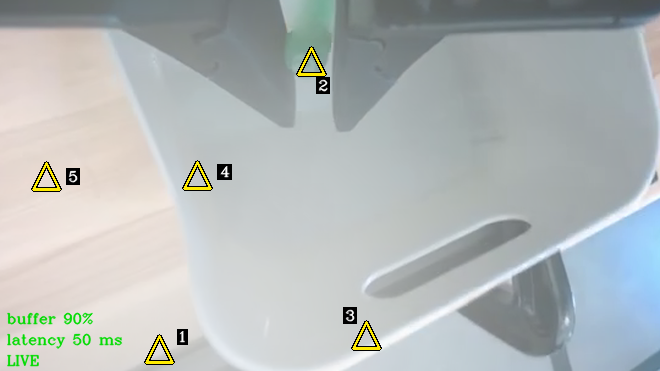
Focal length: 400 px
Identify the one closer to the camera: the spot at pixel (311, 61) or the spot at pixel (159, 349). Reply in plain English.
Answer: Of the two, the spot at pixel (311, 61) and the spot at pixel (159, 349), the one nearest the camera is the spot at pixel (311, 61).
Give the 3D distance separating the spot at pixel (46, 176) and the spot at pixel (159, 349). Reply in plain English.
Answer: The distance of the spot at pixel (46, 176) from the spot at pixel (159, 349) is about 74 mm.
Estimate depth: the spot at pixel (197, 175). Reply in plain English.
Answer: In this image, the depth of the spot at pixel (197, 175) is roughly 149 mm.
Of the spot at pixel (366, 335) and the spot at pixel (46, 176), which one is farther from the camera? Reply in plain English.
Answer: Depth comparison of the spot at pixel (46, 176) and the spot at pixel (366, 335): the farther is the spot at pixel (46, 176).
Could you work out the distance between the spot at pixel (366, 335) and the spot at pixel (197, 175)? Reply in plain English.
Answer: In the real scene, the spot at pixel (366, 335) and the spot at pixel (197, 175) are separated by 90 mm, point to point.
